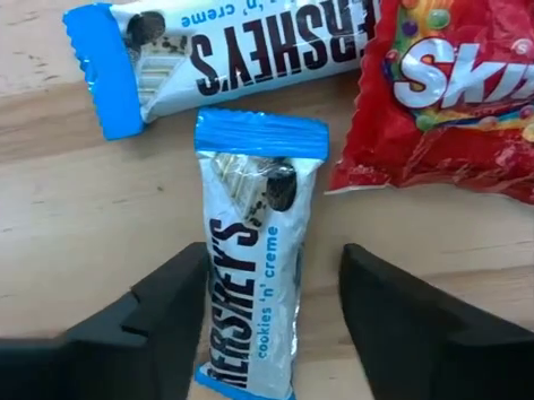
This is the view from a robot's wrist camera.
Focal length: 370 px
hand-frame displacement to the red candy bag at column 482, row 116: right 4.2 cm / up 4.5 cm / back 1.4 cm
